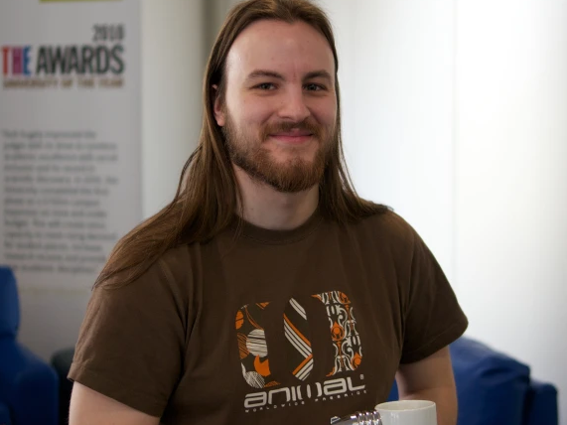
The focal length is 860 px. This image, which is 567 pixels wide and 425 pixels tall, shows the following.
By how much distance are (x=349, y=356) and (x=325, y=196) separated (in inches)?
12.2

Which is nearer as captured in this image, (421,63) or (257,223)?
(257,223)

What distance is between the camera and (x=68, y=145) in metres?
4.58

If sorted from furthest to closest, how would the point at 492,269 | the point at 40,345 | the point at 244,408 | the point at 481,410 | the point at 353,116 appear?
the point at 40,345 → the point at 353,116 → the point at 492,269 → the point at 481,410 → the point at 244,408

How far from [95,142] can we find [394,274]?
3279 millimetres

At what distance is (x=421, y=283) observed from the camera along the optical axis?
158 centimetres

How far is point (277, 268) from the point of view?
56.9 inches

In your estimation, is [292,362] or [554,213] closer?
[292,362]

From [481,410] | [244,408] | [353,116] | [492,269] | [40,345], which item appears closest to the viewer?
[244,408]

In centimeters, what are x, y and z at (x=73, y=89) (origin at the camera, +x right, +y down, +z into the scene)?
(-111, -65, 457)

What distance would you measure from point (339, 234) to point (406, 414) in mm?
416

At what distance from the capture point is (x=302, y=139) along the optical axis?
4.72ft

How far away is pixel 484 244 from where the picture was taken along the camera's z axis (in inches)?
122

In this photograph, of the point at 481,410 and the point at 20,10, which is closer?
the point at 481,410

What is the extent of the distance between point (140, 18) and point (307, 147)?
328 centimetres

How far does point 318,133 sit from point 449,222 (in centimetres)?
193

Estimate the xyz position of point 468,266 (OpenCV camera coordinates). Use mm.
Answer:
(679, 199, 3180)

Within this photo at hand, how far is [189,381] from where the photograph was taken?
1355 mm

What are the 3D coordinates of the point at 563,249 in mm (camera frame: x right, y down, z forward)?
(877, 117, 2711)

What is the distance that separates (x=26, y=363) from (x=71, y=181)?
3.78 ft

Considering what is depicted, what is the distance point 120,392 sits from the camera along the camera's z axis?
50.8 inches

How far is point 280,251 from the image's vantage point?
1.46 m

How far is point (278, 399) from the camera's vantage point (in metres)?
1.37
